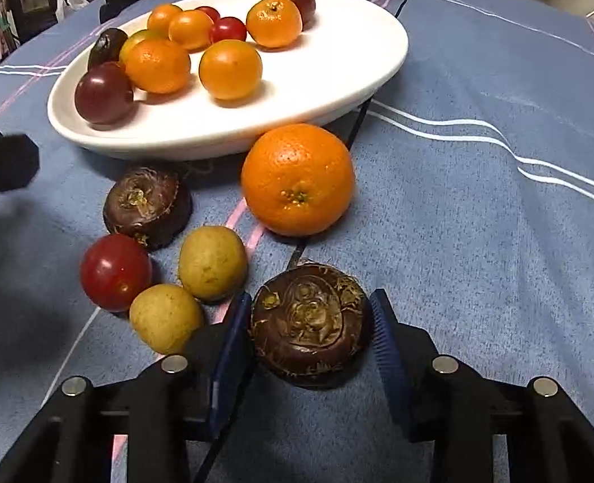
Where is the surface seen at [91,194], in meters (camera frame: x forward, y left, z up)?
(0.168, 0.115, 0.023)

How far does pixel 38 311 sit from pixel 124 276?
64 mm

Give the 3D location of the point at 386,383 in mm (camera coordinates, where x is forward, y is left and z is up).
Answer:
(94, -26, -42)

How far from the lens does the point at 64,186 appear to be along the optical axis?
17.4 centimetres

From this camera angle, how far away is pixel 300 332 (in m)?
0.104

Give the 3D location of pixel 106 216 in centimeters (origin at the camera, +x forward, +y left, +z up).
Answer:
(14.2, 8.7, 1.0)

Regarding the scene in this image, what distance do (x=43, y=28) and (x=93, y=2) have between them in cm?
122.0

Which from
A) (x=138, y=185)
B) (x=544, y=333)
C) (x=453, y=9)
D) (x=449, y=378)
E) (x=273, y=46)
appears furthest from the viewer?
(x=453, y=9)

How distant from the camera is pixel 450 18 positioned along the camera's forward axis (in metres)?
0.298

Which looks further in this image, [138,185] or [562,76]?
[562,76]

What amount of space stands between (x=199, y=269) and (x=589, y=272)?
177 millimetres

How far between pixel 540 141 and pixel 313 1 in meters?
0.208

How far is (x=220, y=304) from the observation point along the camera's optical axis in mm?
131

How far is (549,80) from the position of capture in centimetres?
22.6

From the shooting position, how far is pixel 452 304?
12.6 cm

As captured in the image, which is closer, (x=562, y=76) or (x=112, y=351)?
(x=112, y=351)

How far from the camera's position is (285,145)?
0.124 meters

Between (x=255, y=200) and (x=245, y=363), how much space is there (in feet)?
0.196

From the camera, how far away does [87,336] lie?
12.3cm

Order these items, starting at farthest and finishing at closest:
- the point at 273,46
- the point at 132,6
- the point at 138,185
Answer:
the point at 132,6 → the point at 273,46 → the point at 138,185

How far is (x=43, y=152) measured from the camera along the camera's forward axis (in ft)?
0.642

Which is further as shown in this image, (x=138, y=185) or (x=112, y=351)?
(x=138, y=185)

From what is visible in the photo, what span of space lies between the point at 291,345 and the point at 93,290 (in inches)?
3.04
